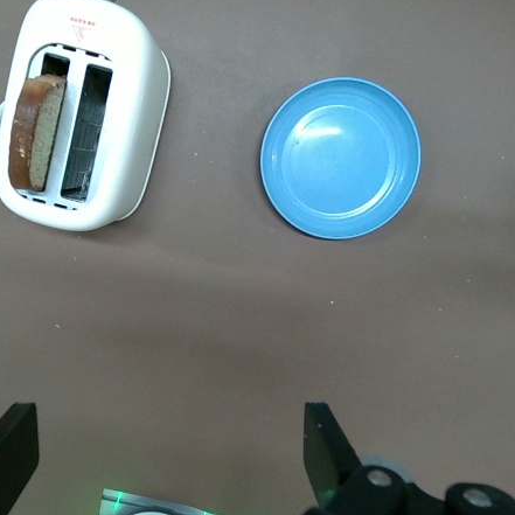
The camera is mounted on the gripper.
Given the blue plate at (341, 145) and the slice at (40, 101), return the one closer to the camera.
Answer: slice
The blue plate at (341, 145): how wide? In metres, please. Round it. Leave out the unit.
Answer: 0.20
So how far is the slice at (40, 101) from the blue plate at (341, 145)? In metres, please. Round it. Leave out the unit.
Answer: 0.37
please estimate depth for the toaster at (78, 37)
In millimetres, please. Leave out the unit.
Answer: 413
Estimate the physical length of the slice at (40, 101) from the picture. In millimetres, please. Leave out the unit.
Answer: 103
